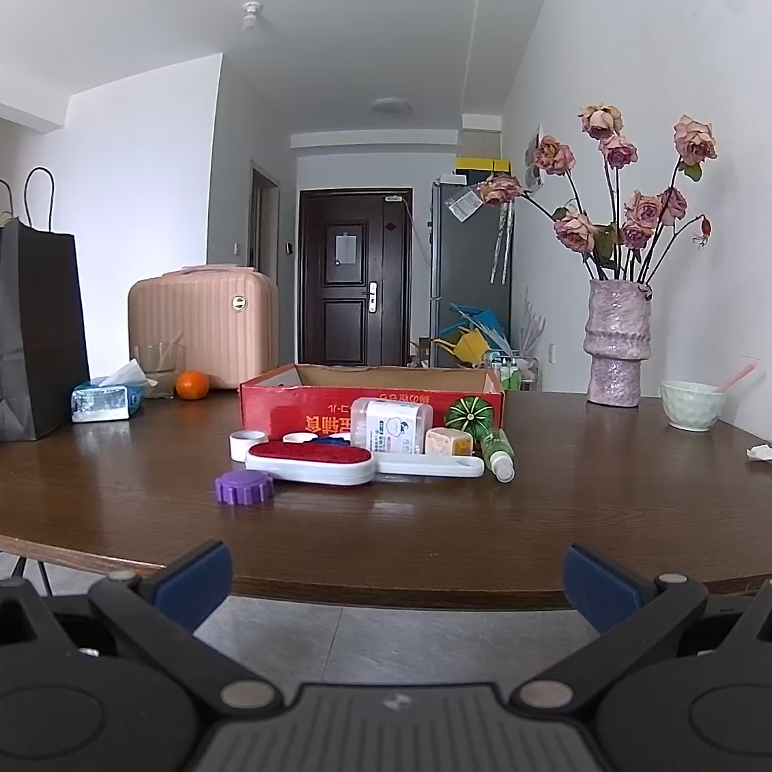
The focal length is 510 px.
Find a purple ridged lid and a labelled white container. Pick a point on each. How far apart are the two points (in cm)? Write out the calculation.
Purple ridged lid: at (243, 487), depth ≈ 42.7 cm
Labelled white container: at (390, 426), depth ≈ 53.7 cm
Gap across the image ≈ 13.7 cm
Depth gap = 53.7 - 42.7 = 11.0 cm
Distance = √(gap across the image² + depth gap²) = √(13.7² + 11.0²) = 17.6 cm
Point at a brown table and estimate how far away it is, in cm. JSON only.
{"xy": [466, 526], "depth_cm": 39.7}
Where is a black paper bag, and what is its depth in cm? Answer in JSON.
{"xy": [22, 332], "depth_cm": 55.8}
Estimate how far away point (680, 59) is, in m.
0.776
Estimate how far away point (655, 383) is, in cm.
114.6
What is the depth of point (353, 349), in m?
5.209
